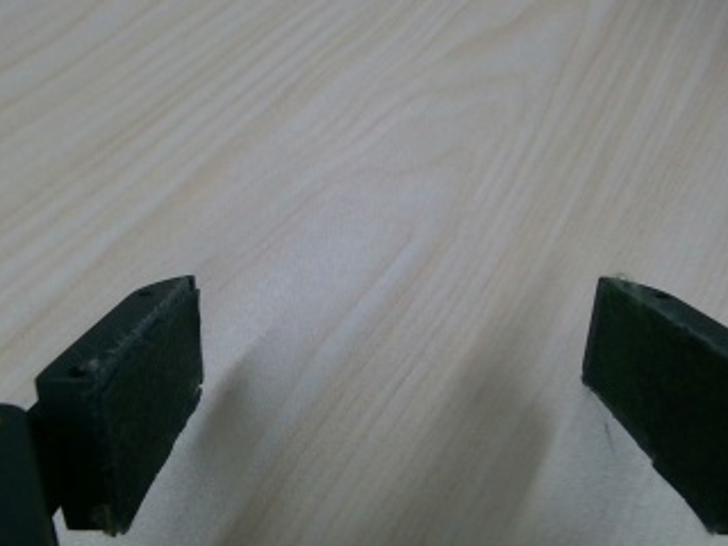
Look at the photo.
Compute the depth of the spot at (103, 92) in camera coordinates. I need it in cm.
15.0 cm

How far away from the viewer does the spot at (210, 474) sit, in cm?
10.3 cm

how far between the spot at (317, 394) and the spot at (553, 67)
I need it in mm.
130 mm

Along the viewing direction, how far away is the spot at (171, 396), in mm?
81 mm

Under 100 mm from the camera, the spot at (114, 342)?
Yes

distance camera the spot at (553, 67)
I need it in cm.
16.3 cm

